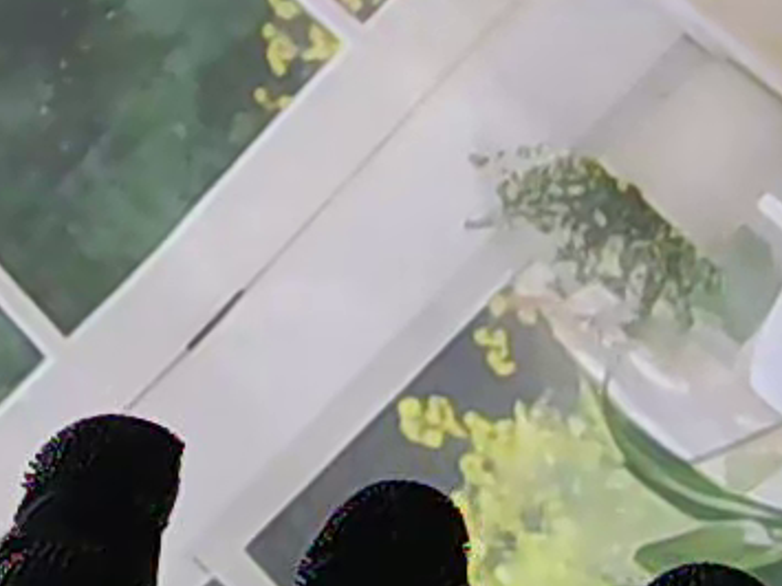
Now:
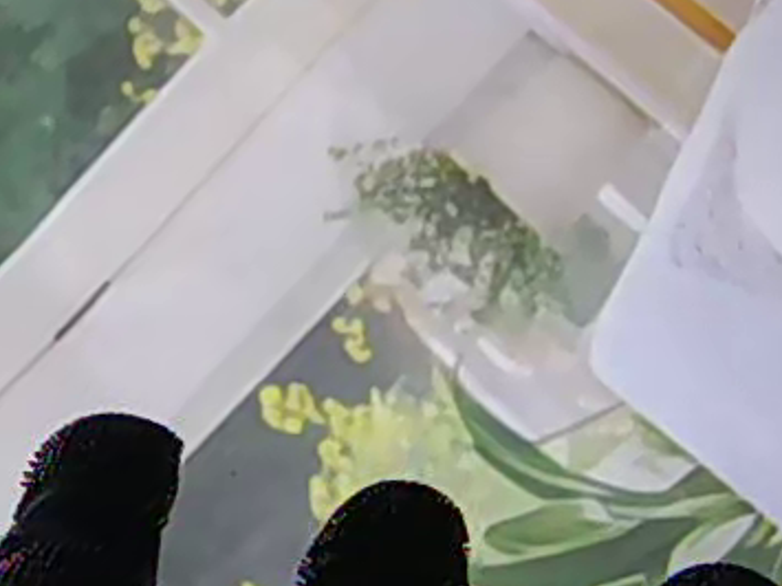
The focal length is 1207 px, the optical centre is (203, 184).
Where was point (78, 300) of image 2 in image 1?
[211, 309]
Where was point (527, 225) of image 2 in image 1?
[681, 235]
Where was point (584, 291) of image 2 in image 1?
[744, 305]
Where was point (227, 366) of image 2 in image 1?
[365, 378]
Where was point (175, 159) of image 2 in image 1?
[310, 166]
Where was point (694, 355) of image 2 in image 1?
out of view
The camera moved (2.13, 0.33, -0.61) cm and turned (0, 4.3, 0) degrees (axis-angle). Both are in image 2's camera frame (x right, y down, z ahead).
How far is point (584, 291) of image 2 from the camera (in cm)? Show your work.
In image 1: (744, 305)
Lens distortion: small
With the camera's turn undone = (744, 305) rotated by (0, -4.3, 0) degrees = (639, 301)
Shift in x = 639 - 584 = 55 px
Pixels from centre = 639 - 203 = 436 px
Depth = (focal length * move right - pixels from centre * move ahead) / shift = (1207 * 2.13 - 436 * (-0.61)) / 55 = (2570.91 - (-265.96)) / 55 = 2836.87 / 55 = 51.6 cm
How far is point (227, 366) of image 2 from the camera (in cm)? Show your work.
In image 1: (365, 378)
Lens distortion: small
With the camera's turn undone = (365, 378) rotated by (0, -4.3, 0) degrees = (274, 377)
Shift in x = 274 - 227 = 47 px
Pixels from centre = 274 - 203 = 71 px
Depth = (focal length * move right - pixels from centre * move ahead) / shift = (1207 * 2.13 - 71 * (-0.61)) / 47 = (2570.91 - (-43.31)) / 47 = 2614.22 / 47 = 55.6 cm
